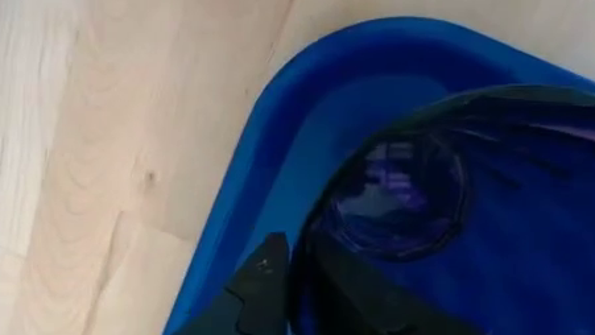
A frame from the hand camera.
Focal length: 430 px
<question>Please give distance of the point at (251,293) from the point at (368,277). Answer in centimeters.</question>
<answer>Around 2.2 cm</answer>
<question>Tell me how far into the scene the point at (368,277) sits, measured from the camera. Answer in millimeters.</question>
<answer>Around 78 mm</answer>
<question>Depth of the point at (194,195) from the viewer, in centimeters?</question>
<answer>Around 21.2 cm</answer>
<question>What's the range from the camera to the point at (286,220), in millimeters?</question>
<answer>Around 215 mm</answer>
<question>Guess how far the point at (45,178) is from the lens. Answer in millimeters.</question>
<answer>Around 217 mm</answer>
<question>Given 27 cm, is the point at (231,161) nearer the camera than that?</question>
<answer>Yes</answer>
